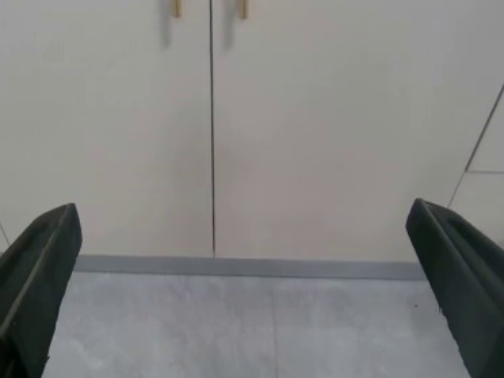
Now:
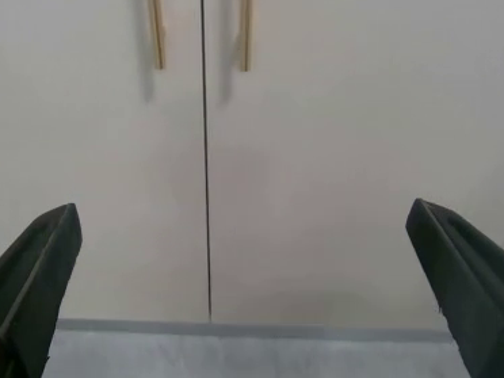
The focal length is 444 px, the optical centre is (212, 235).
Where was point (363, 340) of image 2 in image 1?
[348, 279]
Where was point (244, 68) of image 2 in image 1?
[244, 16]
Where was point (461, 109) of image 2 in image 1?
[417, 52]
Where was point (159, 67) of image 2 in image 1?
[175, 15]
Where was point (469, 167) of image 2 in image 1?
[427, 104]
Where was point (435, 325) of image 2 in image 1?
[409, 258]
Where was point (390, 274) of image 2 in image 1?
[368, 207]
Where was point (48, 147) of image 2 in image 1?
[82, 88]
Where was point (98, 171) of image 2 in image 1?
[122, 110]
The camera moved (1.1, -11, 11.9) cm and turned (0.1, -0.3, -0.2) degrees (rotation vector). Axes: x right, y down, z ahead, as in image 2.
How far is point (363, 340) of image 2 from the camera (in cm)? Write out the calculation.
Same point in image 1: (348, 279)
Lens distortion: small
With the camera's turn undone = (348, 279) rotated by (-0.1, 0.3, 0.2) degrees = (350, 280)
Parallax in y = 280 - 340 = -60 px
Pixels from centre = 280 - 235 = 45 px
Depth = (focal length × move down - pixels from centre × move ahead) / parallax = (444 × (-11) - 45 × 11.9) / (-60) = (-4884 - 535.5) / (-60) = -5419.5 / (-60) = 90.3 cm
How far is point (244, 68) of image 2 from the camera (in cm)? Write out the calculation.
Same point in image 1: (244, 16)
Lens distortion: small
With the camera's turn undone = (244, 16) rotated by (-0.1, 0.3, 0.2) degrees = (247, 17)
Parallax in y = 17 - 68 = -51 px
Pixels from centre = 17 - 235 = -218 px
Depth = (focal length × move down - pixels from centre × move ahead) / parallax = (444 × (-11) - (-218) × 11.9) / (-51) = (-4884 - (-2594.2)) / (-51) = -2289.8 / (-51) = 44.9 cm
